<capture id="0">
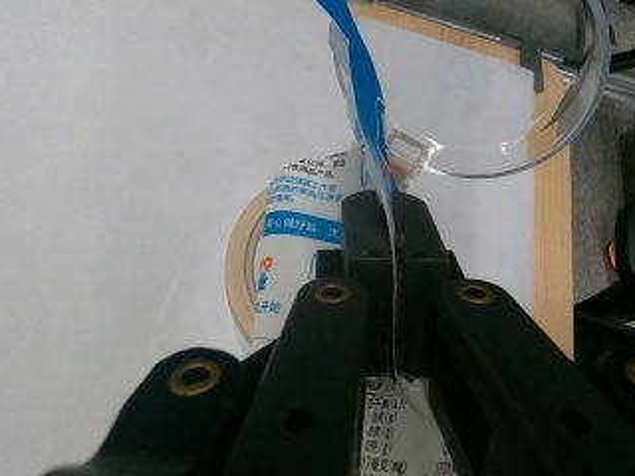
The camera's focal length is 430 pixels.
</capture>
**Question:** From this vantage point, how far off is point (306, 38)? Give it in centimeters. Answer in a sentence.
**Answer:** It's 30.2 centimeters away.

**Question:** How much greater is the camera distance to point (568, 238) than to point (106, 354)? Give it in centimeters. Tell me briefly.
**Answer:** 7.0 centimeters.

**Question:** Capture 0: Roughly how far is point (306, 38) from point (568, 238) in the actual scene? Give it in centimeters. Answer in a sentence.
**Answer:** That's roughly 23.3 centimeters.

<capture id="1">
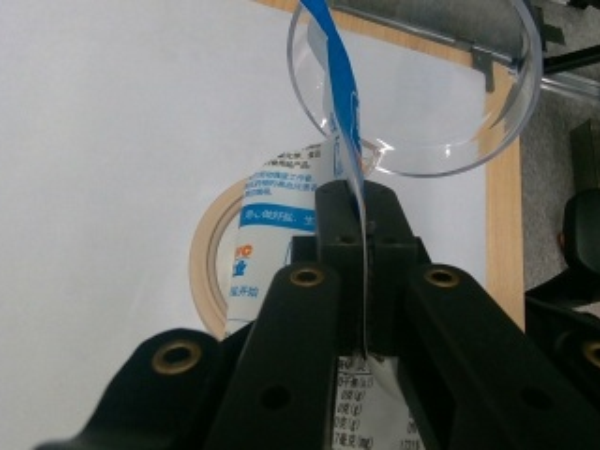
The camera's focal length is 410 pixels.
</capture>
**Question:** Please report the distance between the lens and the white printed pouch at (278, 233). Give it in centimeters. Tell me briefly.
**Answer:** Somewhere near 12.5 centimeters.

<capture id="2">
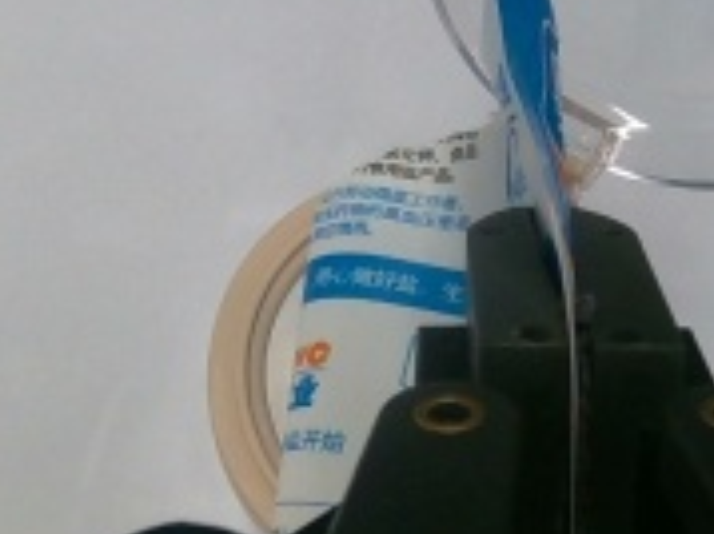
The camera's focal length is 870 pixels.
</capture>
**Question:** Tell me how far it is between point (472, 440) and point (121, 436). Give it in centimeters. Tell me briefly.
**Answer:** Straight line: 18.1 centimeters.

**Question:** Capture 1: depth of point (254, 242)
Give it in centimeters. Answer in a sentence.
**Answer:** It's 12.5 centimeters away.

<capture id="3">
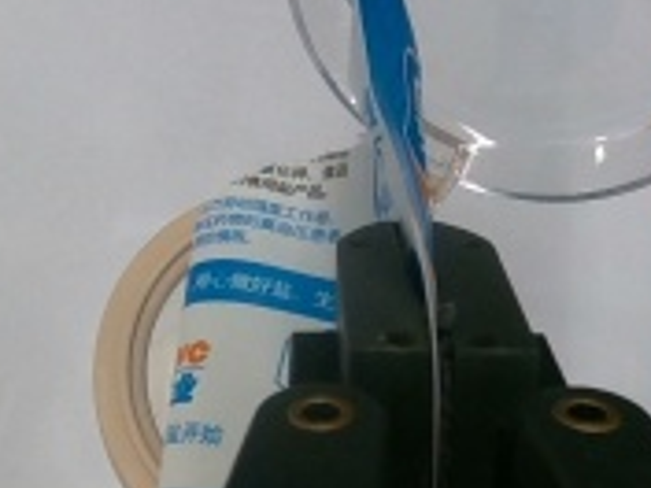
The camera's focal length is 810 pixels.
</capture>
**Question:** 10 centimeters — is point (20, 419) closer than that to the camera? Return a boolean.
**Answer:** False

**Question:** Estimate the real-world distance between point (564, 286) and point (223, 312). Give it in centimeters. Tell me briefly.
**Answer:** Around 18.6 centimeters, point to point.

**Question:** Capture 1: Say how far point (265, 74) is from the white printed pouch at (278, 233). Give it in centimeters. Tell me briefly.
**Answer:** 20.4 centimeters

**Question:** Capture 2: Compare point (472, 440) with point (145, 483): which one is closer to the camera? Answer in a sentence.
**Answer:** Point (472, 440) is closest.

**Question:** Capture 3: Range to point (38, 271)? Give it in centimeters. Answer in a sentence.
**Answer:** Its depth is about 24.8 centimeters.

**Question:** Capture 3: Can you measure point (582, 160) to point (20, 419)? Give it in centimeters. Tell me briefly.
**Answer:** roughly 17.2 centimeters

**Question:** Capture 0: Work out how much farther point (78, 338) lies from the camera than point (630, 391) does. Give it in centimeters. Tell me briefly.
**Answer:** Close to 16.7 centimeters.

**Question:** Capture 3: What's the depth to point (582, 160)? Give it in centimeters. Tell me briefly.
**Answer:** 14.8 centimeters from the camera.

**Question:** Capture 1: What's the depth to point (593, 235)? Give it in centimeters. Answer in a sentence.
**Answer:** It's 35.1 centimeters away.

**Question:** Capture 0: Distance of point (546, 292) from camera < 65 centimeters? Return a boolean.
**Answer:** True

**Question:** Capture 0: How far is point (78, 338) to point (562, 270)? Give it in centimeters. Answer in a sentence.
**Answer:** That's roughly 29.4 centimeters.

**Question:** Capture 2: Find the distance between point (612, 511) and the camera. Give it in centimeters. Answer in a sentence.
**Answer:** I'd estimate 8.5 centimeters.

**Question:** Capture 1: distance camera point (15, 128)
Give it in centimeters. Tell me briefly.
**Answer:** 25.0 centimeters, roughly.

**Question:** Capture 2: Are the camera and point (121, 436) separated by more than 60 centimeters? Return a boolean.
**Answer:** False

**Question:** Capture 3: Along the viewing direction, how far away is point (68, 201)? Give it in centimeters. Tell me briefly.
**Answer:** Around 25.8 centimeters.

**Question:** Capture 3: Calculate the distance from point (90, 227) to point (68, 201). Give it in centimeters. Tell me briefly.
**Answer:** About 1.1 centimeters, straight-line.

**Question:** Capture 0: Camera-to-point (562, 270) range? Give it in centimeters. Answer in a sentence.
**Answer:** I'd estimate 28.3 centimeters.

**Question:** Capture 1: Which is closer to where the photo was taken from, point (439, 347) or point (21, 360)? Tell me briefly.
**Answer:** Point (439, 347), I think.

